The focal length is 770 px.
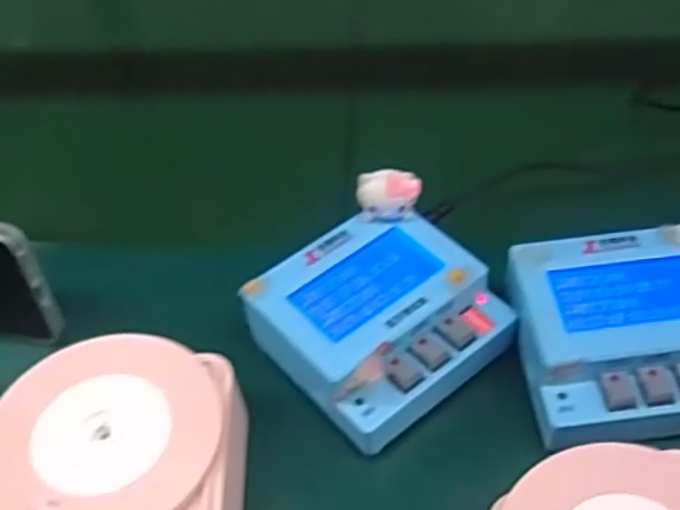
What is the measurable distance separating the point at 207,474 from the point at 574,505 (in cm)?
15.0

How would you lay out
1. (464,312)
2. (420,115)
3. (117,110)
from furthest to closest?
1. (117,110)
2. (420,115)
3. (464,312)

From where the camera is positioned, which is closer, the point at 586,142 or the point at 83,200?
the point at 586,142

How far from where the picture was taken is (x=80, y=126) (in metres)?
0.784

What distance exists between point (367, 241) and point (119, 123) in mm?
467

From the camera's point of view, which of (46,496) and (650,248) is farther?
(650,248)

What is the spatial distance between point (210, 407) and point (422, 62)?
0.439 metres

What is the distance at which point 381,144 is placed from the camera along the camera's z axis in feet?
2.376

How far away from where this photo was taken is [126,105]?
782mm

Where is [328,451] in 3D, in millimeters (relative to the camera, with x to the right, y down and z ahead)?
(-5, 96, 370)

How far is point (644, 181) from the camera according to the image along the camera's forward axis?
57.2 cm

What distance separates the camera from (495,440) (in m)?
0.368

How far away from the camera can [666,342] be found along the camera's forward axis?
0.342 m

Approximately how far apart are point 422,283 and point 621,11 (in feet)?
1.597

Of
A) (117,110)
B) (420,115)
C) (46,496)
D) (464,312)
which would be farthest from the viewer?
(117,110)

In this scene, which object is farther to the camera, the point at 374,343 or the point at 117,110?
the point at 117,110

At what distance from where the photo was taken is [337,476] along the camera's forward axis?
0.362 m

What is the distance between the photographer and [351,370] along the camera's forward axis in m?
0.347

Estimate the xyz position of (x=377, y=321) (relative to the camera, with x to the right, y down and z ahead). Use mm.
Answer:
(18, 32, 366)

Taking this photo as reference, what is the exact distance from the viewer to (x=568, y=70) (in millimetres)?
614

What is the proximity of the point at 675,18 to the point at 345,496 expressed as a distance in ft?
1.864

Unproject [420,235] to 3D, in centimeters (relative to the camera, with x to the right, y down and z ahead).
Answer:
(4.2, -1.0, 39.9)

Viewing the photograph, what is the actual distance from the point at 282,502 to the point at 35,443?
0.365 feet
